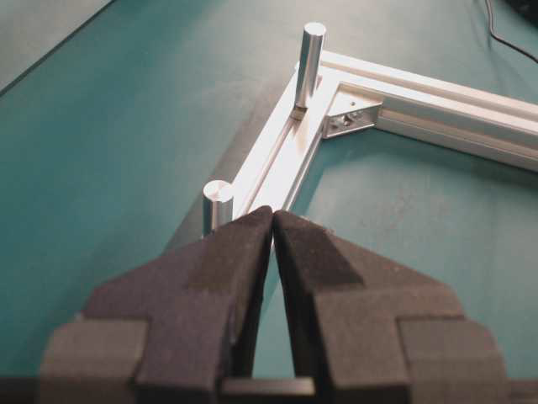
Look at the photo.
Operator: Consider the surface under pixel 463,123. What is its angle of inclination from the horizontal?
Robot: 73 deg
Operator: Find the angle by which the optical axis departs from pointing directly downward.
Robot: 43 deg
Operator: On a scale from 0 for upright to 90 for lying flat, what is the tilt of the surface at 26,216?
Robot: 90 deg
